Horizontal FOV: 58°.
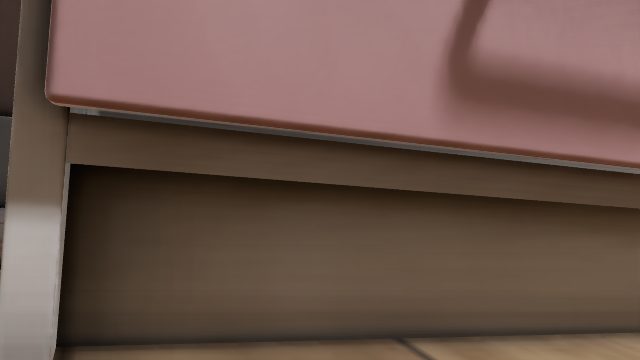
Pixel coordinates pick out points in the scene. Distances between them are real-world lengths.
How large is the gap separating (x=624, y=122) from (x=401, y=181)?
99 millimetres

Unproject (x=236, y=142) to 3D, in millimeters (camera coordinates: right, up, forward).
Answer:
(-29, 13, 201)

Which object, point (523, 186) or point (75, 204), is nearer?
point (75, 204)

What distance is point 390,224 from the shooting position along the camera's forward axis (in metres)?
0.257

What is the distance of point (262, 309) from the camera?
23.8 centimetres

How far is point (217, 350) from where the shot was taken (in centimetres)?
22.3

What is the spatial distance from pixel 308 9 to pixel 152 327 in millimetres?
134

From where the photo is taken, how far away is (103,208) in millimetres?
215

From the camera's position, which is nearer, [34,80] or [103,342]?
[34,80]

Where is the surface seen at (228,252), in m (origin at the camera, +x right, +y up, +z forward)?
(-0.037, -0.029, 0.232)

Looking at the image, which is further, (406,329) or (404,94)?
(406,329)

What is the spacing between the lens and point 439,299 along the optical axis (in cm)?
26.8

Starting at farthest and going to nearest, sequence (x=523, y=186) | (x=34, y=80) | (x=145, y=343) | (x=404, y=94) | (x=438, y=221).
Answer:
(x=438, y=221) > (x=523, y=186) > (x=145, y=343) > (x=404, y=94) > (x=34, y=80)

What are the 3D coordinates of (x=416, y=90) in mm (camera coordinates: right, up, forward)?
(34, 32, 203)

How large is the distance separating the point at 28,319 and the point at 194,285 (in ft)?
0.208

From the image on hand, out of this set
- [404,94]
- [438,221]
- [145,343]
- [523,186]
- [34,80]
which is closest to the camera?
[34,80]

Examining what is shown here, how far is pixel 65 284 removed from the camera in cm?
21.1

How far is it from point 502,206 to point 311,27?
0.469 feet

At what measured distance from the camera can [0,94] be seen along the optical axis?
2.059ft

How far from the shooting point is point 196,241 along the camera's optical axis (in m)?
0.227

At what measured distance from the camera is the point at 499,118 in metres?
0.216

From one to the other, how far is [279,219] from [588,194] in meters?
0.139

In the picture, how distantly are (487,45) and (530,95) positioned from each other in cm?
2.7
